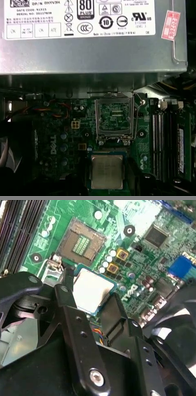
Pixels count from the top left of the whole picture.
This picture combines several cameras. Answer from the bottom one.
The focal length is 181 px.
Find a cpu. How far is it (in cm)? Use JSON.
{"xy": [90, 290], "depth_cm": 14.8}
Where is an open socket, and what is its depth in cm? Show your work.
Location: (81, 243)
Edges: (65, 235), (97, 253)
Span in the image = √((97 − 65)² + (253 − 235)²) = 37 px
Real span ≈ 4.0 cm
Depth = focal length × real span ÷ span in the image = 181 × 4.0 ÷ 37 = 19.6 cm
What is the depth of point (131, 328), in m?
0.114
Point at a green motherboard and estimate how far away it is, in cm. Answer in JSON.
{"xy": [145, 262], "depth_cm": 20.9}
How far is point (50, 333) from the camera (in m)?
0.097
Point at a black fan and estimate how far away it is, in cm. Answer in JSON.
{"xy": [193, 330], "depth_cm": 13.9}
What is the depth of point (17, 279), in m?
0.101
